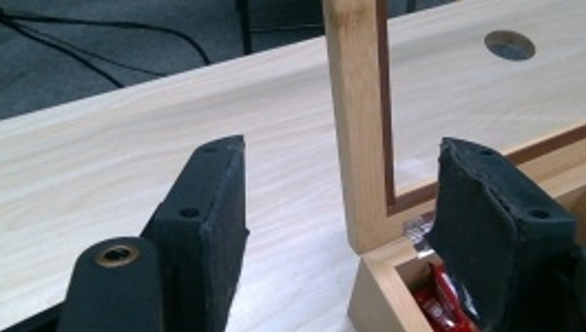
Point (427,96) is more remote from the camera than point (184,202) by 14.4cm.
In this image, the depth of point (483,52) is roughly 22.7cm.
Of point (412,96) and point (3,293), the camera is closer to point (412,96).
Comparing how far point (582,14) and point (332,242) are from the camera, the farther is point (332,242).
